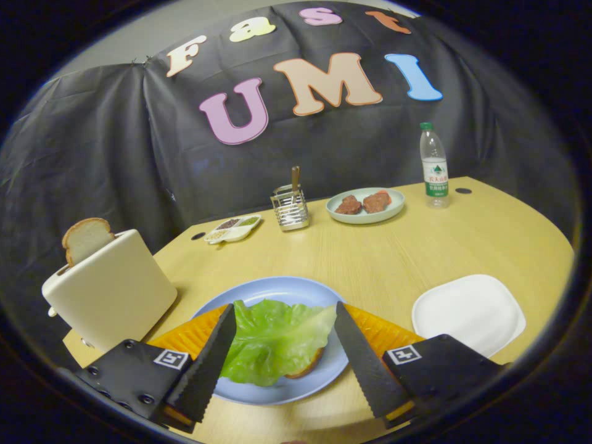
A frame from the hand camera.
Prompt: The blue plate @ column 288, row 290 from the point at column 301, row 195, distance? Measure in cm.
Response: I'd say 33.3 centimeters.

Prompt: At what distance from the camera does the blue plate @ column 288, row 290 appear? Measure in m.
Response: I'd say 0.271 meters.

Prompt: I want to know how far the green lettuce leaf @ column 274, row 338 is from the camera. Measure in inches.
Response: 6.2 inches.

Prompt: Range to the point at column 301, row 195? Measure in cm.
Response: 54.1 centimeters or so.

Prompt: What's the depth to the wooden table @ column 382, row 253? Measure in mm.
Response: Depth: 332 millimeters.

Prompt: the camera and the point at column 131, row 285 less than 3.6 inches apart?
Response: no

